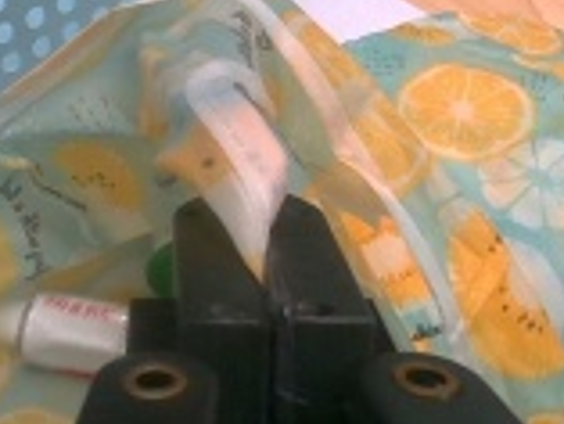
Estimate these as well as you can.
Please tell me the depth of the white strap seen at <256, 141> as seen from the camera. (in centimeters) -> It's about 11.4 centimeters away.
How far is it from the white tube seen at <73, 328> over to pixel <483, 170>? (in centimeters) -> Looks like 15.9 centimeters.
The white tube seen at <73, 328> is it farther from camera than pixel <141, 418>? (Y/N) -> Y
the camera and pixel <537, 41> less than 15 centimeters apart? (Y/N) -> N
